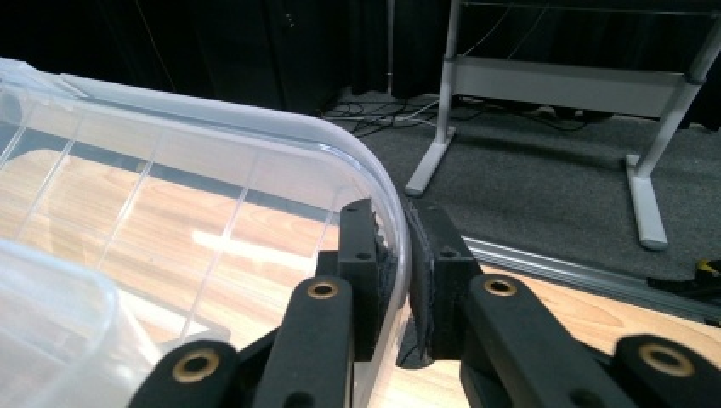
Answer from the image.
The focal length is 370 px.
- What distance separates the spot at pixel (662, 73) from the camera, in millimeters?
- Roughly 1203 millimeters.
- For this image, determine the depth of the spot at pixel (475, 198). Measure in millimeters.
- I'd estimate 1376 millimeters.
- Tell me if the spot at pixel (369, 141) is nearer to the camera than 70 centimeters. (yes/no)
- No.
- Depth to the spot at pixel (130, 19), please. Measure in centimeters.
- 112.5 centimeters, roughly.
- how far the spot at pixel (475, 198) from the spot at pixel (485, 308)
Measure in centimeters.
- Estimated: 137.4 centimeters.
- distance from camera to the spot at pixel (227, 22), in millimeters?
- Estimated at 1255 millimeters.
